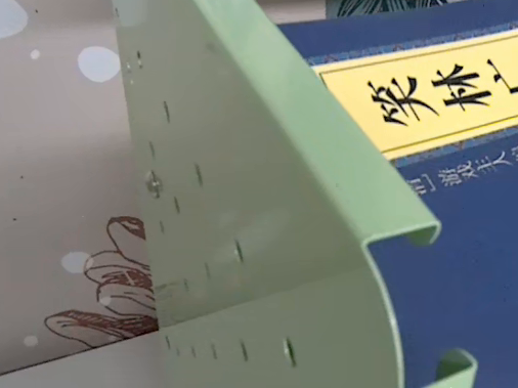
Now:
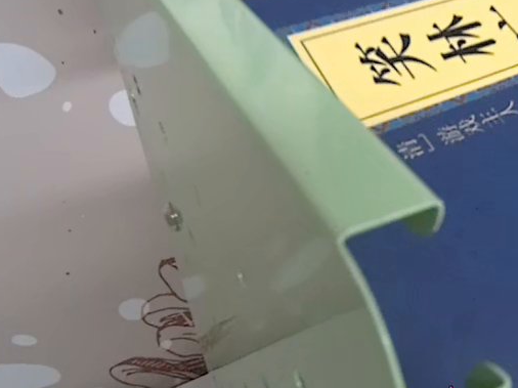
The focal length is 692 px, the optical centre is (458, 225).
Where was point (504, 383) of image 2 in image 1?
[471, 366]
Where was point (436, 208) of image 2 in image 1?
[435, 227]
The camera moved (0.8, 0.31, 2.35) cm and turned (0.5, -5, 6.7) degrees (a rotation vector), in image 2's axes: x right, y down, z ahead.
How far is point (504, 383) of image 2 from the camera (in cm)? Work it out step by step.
Match in image 1: (471, 366)
Lens distortion: small, but non-square pixels can throw off triangulation
Depth ~ 7.6 cm
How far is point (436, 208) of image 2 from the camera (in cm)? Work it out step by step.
Match in image 1: (435, 227)
Lens distortion: small
Without the rotation = (435, 227) rotated by (-0.5, 5, -6.7) degrees = (496, 232)
Shift in x = 496 - 436 = 60 px
Pixels from centre = 496 - 458 = 38 px
Depth = (focal length * move right - pixels from centre * move ahead) / shift = (692 * 0.8 - 38 * 2.35) / 60 = (553.6 - 89.3) / 60 = 464.3 / 60 = 7.7 cm
